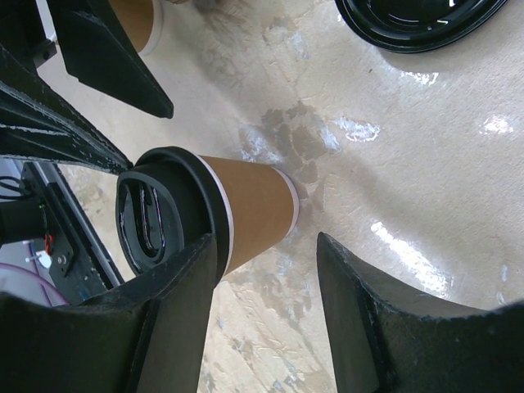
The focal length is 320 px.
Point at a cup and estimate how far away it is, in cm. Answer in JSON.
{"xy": [178, 196], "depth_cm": 15.9}
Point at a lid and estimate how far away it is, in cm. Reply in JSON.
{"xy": [401, 26], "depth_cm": 16.5}
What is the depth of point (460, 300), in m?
0.19
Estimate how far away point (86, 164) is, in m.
0.18
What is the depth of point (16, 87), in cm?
14.1
